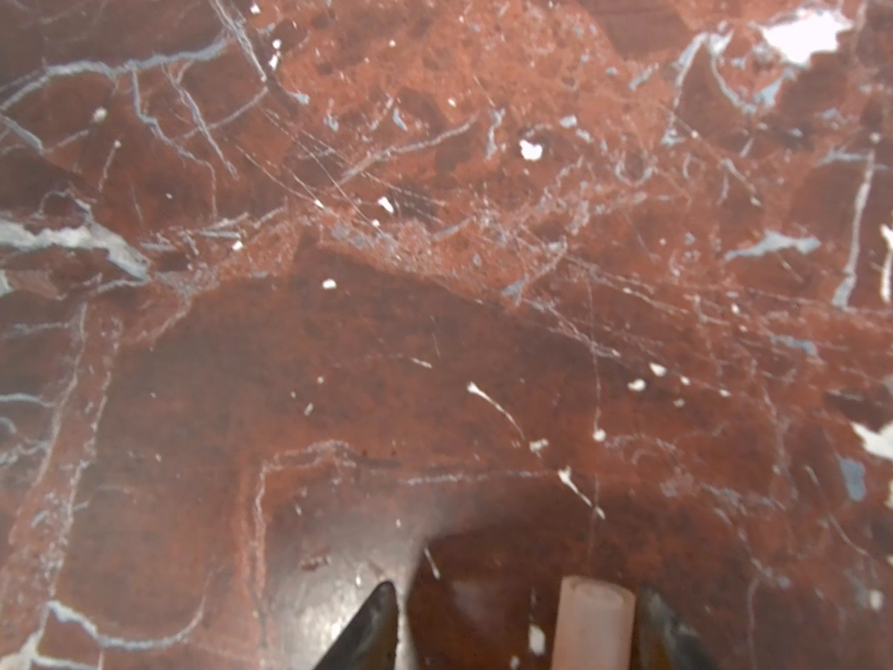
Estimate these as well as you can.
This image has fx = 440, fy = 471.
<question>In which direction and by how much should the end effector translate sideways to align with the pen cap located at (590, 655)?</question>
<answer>1.9 cm to the right to line up with the pen cap located at (590, 655).</answer>
